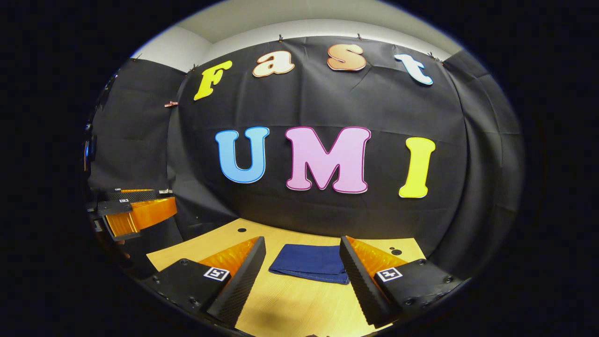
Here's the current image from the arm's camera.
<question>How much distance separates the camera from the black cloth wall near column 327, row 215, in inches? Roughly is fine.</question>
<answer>27</answer>
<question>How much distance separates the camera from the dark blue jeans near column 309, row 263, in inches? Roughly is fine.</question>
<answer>19</answer>
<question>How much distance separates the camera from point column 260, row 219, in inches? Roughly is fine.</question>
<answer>34</answer>
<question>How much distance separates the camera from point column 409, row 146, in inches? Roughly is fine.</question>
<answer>20</answer>
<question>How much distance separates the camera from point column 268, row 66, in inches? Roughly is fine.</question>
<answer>26</answer>
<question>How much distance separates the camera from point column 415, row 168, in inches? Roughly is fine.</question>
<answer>20</answer>
